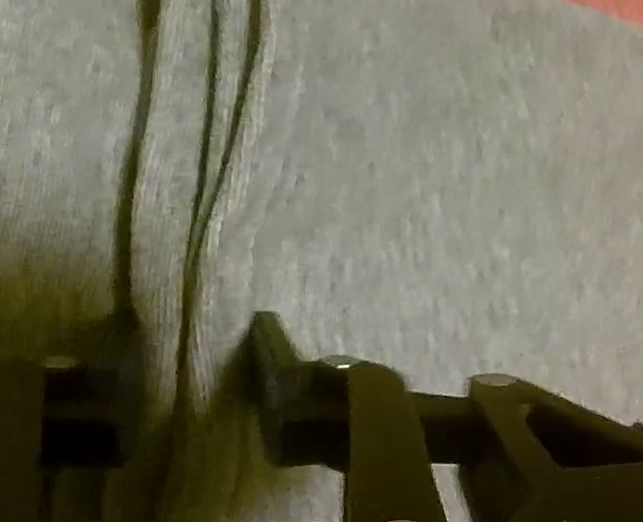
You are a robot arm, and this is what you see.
camera range to the point at [424, 43] - 20 centimetres
the point at [376, 439] range from camera - 9 centimetres
greater camera distance (the point at [403, 516], the point at [209, 256]) - The point at [209, 256]
3D distance between the point at [572, 210] and the point at [269, 293] - 12 centimetres
the point at [269, 293]-the point at [572, 210] closer to camera - The point at [269, 293]
